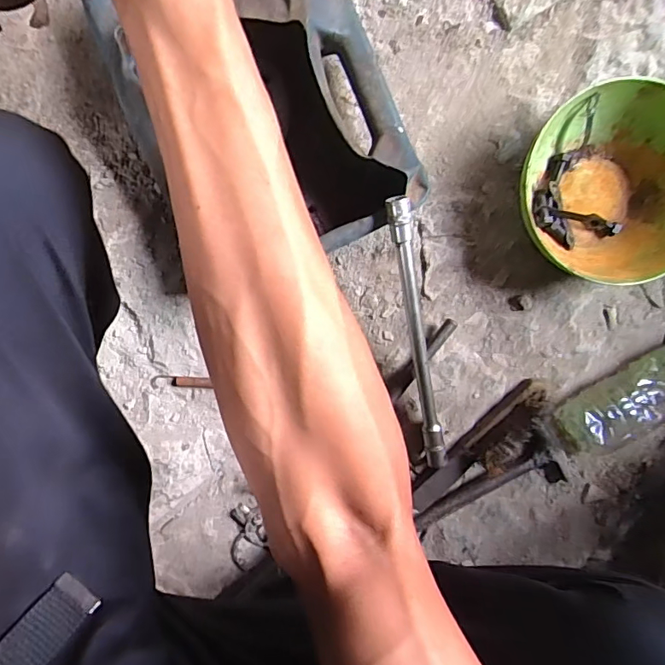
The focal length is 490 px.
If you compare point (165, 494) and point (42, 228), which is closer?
point (42, 228)

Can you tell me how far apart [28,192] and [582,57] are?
1.819 ft

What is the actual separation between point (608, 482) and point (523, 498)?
100 millimetres

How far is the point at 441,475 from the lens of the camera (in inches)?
22.25

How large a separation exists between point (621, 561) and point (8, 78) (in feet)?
2.650

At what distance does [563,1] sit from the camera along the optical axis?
1.729ft

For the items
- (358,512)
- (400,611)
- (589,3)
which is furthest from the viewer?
(589,3)

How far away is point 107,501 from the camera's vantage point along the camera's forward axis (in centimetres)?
32.2

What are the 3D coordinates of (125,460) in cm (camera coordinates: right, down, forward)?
(-14.7, 9.1, 33.2)

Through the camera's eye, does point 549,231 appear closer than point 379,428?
No

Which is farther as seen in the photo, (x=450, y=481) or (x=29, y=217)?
(x=450, y=481)

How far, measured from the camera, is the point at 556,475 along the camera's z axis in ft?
1.882

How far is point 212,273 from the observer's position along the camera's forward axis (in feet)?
0.692

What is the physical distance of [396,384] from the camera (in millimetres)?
549

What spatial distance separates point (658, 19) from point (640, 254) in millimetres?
243

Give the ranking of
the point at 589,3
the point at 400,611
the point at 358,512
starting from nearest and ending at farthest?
the point at 400,611, the point at 358,512, the point at 589,3

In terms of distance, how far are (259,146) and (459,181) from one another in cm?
39.7

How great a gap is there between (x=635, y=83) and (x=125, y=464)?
1.842ft

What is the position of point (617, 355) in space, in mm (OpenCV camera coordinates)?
(327, 28, 578)

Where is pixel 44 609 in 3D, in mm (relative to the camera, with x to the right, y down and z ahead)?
(-180, 174, 288)

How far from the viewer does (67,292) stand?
0.253m

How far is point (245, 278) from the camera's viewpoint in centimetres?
20.7

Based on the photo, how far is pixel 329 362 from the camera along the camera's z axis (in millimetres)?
211
